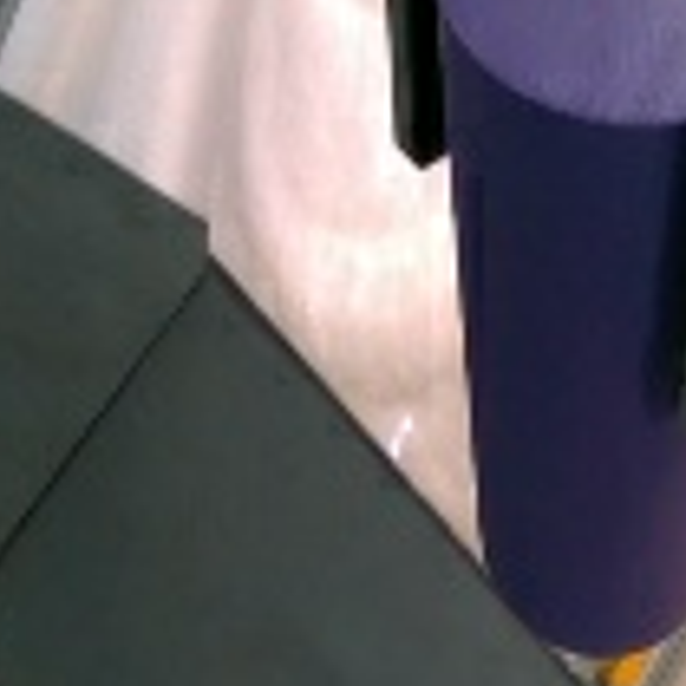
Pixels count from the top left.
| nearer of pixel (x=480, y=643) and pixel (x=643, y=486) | Pixel (x=643, y=486) |
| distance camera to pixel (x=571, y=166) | 0.113 meters |
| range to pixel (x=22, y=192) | 0.555 meters |
